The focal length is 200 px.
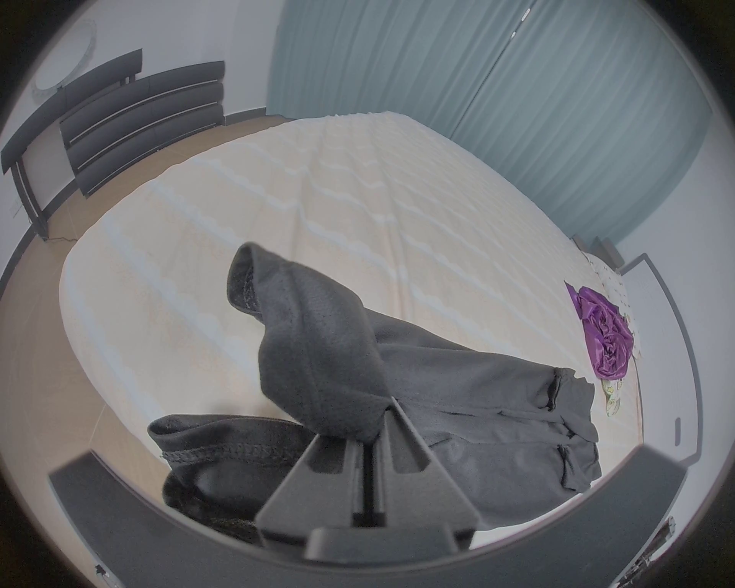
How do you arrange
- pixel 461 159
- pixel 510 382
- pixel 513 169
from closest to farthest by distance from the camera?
pixel 510 382
pixel 461 159
pixel 513 169

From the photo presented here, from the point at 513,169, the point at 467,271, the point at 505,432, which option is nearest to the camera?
the point at 505,432

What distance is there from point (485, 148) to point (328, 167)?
1424 millimetres

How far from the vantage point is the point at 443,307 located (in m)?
0.21

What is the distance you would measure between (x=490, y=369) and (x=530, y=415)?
9.9 centimetres

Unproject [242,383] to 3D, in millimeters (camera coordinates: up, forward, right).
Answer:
(-61, 116, -84)

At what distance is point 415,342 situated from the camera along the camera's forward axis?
172 mm

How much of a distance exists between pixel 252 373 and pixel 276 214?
0.17m

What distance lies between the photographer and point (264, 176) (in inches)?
8.93

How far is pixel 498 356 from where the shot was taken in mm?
193

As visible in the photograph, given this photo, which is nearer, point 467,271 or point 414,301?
point 414,301

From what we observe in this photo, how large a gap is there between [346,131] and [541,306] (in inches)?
23.00

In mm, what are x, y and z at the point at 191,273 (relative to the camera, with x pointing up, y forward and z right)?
(18, 136, -151)

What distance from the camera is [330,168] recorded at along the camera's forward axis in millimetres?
287

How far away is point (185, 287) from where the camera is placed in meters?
0.13

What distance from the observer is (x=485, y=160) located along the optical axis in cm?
111.6

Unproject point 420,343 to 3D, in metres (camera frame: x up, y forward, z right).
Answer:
(-0.045, 0.173, 0.048)

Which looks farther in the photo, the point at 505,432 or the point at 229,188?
the point at 229,188

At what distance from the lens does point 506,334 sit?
231 mm

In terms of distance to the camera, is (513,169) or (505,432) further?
(513,169)

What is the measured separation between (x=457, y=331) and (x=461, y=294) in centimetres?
5.6

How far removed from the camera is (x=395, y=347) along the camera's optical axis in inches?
6.37

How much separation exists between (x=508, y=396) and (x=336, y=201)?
1.049 feet
